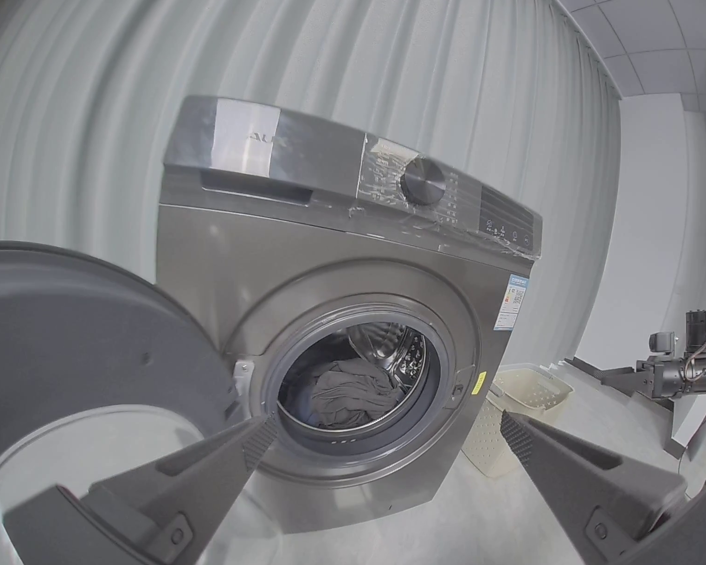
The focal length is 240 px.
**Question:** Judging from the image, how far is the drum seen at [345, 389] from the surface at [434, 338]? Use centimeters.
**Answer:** Estimated: 23.4 centimeters.

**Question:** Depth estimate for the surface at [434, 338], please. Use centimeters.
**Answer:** Somewhere near 36.0 centimeters.

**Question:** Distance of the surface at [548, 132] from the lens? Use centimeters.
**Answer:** 96.4 centimeters.

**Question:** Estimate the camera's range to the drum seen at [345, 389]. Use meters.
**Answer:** 0.481 meters, roughly.

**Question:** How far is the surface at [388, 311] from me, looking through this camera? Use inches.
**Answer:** It's about 12.8 inches away.

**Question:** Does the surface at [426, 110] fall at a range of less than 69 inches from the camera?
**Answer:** Yes.

